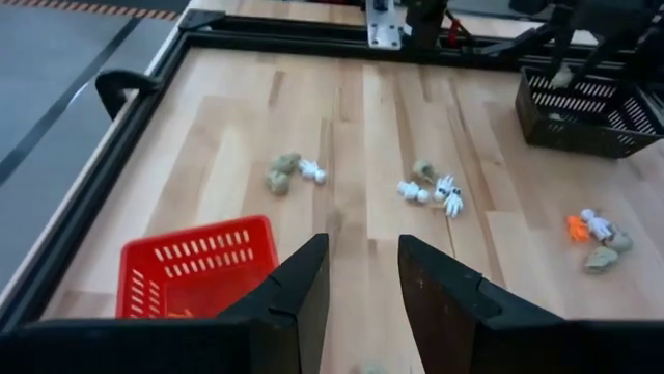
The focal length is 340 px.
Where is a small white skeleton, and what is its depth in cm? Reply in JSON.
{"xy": [409, 190], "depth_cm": 36.5}
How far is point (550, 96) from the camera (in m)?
0.473
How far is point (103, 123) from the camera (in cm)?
157.3
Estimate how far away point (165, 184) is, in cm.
36.0
